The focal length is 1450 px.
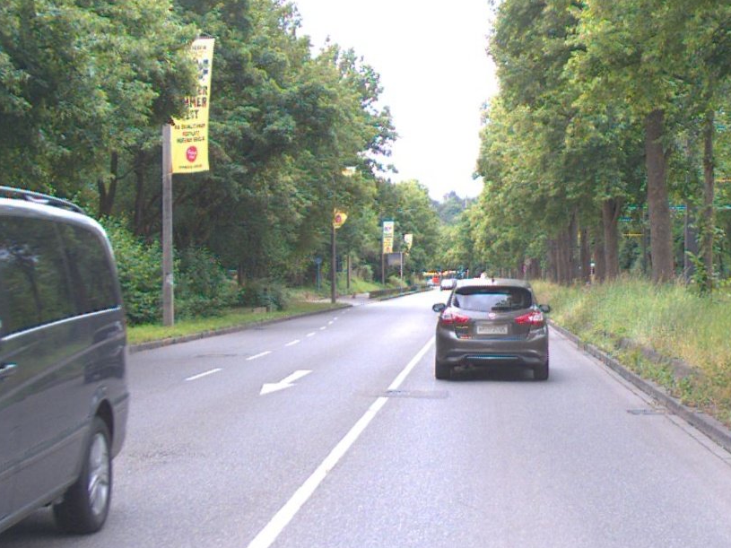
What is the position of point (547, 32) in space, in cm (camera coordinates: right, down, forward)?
(487, -617, 3860)

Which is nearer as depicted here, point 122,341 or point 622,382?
point 122,341

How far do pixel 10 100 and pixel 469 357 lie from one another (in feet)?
26.0

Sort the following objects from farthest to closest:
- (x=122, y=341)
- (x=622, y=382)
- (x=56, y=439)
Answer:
(x=622, y=382)
(x=122, y=341)
(x=56, y=439)

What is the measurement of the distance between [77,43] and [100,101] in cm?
96

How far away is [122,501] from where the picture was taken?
9561mm

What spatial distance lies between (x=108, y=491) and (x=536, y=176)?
165 ft

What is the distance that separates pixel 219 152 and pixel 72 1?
16898 millimetres

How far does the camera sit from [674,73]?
32.9m

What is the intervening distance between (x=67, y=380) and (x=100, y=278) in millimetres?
1240

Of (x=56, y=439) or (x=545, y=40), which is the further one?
(x=545, y=40)

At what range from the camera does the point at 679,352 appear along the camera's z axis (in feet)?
69.5

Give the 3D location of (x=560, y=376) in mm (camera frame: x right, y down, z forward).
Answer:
(3115, 1565, 23002)

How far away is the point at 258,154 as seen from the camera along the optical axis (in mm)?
49706

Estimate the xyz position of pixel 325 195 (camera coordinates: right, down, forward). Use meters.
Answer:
(-1.76, -3.33, 65.24)

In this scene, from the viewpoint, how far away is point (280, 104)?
4738 cm

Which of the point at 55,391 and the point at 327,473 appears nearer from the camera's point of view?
the point at 55,391

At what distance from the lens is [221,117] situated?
4645cm

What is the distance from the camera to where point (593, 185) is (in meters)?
52.5

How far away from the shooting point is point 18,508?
24.0 ft

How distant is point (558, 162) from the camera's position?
2081 inches

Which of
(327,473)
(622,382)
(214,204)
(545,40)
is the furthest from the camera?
(214,204)

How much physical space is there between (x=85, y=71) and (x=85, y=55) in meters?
0.60
